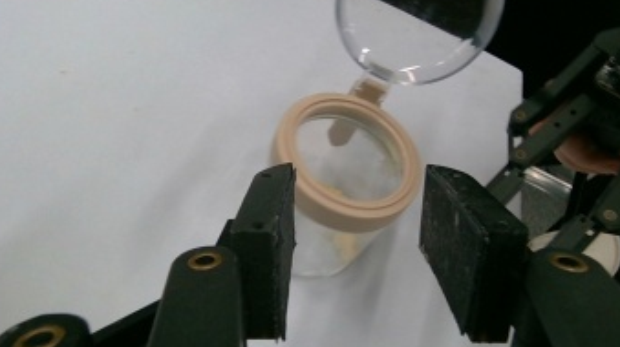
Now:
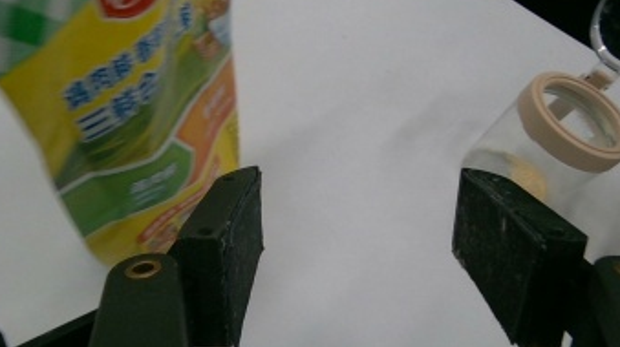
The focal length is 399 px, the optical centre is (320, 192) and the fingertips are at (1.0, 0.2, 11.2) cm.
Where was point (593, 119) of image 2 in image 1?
[377, 139]
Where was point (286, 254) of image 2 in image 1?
out of view
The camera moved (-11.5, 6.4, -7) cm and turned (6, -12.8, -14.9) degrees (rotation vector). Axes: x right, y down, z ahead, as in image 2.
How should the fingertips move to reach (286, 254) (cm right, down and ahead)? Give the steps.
In image 1: out of view, so can't triangulate
Estimated depth: about 25.8 cm
Right of the camera = (x - centre x) * depth / focal length = (286 - 320) * 25.8 / 399 = -2.2 cm
Down from the camera = (y - centre y) * depth / focal length = (254 - 192) * 25.8 / 399 = 4.0 cm
From the fingertips = (right, down, depth) - fingertips = (-2.2, 4.0, 25.8) - (1.0, 0.2, 11.2) = (-3.2, 3.8, 14.6) cm
Between the fingers? no
